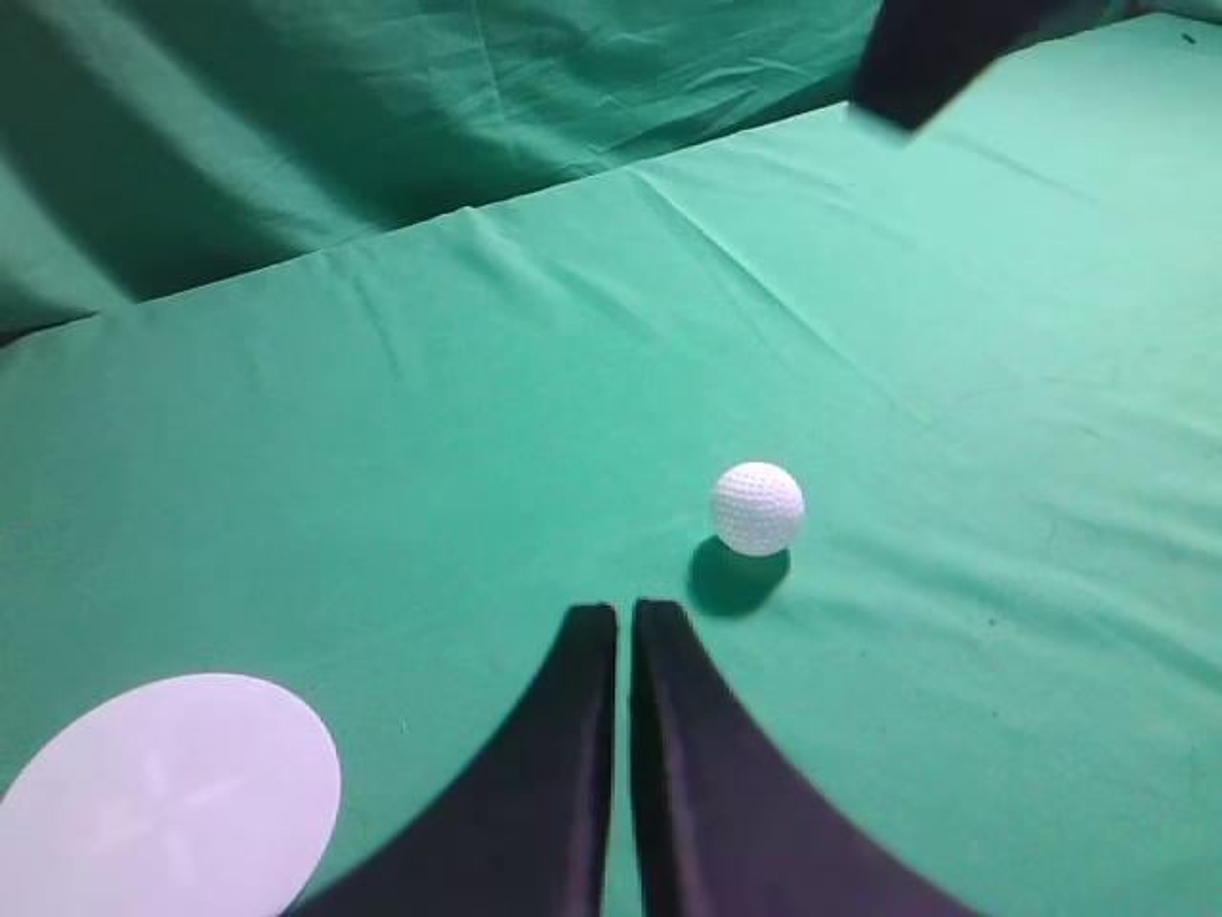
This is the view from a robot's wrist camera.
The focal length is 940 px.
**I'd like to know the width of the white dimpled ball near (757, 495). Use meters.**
0.038 meters

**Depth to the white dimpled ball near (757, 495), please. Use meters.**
0.389 meters

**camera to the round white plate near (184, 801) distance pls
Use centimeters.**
34.3 centimeters

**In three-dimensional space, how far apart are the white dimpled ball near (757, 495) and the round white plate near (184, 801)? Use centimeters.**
24.4 centimeters

